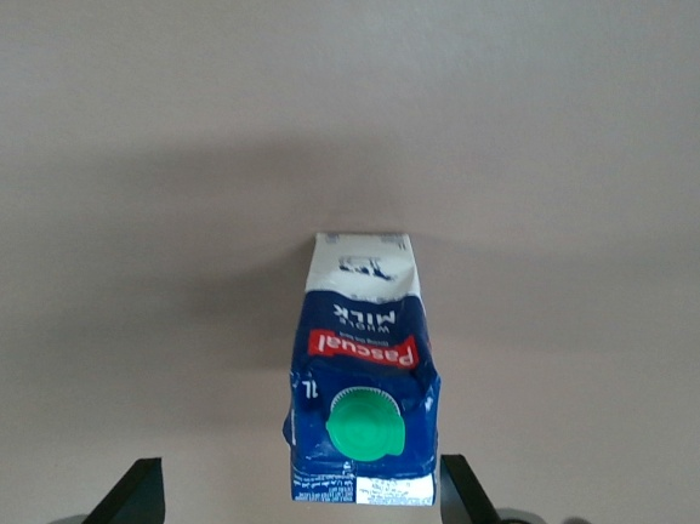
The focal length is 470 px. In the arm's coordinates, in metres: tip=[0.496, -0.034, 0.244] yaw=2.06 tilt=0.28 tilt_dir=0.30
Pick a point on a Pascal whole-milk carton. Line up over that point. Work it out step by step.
Pascal whole-milk carton: pixel (360, 425)
Spot straight below the gripper: (314, 373)
Error right in the picture: about 0.021 m
Error up in the picture: about -0.017 m
Picture right, in the arm's axes = (cos(yaw), sin(yaw)) = (cos(2.06), sin(2.06)) = (-0.470, 0.883)
Picture up, in the arm's axes = (-sin(yaw), cos(yaw)) = (-0.883, -0.470)
Move = error right * picture right + error up * picture up = 0.021 * (-0.470, 0.883) + (-0.017) * (-0.883, -0.470) = (0.005, 0.027) m
New position = tip + move = (0.496, -0.034) + (0.005, 0.027) = (0.501, -0.007) m
Distance to move = sqrt(0.005^2 + 0.027^2) = 0.027 m
Lined up before moving (within 0.02 m)? 0.027 >= 0.02, so no
